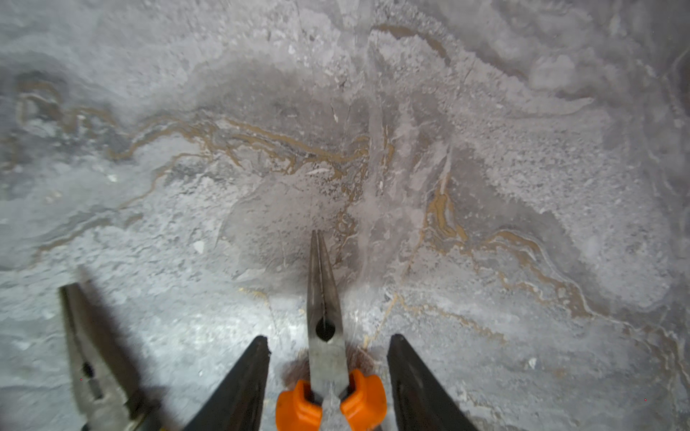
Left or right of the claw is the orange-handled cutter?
For alignment with the orange-handled cutter, the direction of travel is right.

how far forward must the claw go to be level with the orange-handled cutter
Along where the gripper points, the separation between its tips and the orange-handled cutter is 0.3 in.

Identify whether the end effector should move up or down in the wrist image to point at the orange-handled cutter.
For pointing at the orange-handled cutter, the required shift in the wrist image is down.

